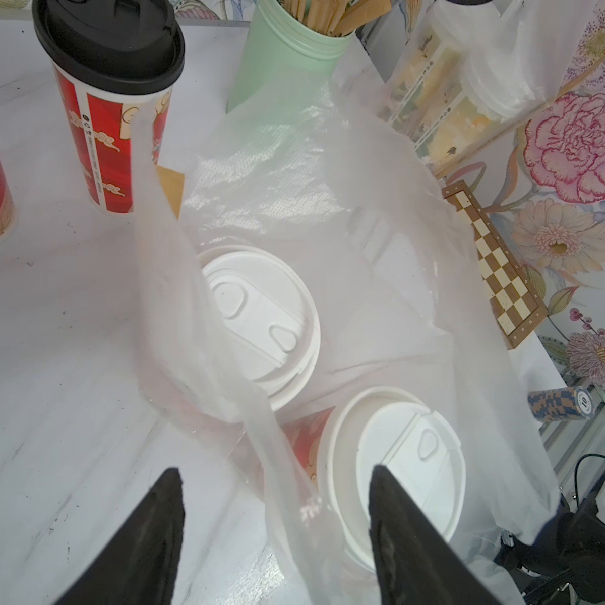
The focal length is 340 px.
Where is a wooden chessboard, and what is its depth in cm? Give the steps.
Position in the image: (520, 309)
Edge pixels: (460, 181), (530, 333)
Size in the image = sqrt((530 - 460)**2 + (333 - 181)**2) = 167 px
Physical size ~ 24.5 cm
Depth = focal length * physical size / size in the image = 340 * 24.5 / 167 = 49.9 cm
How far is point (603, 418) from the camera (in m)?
0.547
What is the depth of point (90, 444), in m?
0.280
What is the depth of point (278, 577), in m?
0.299
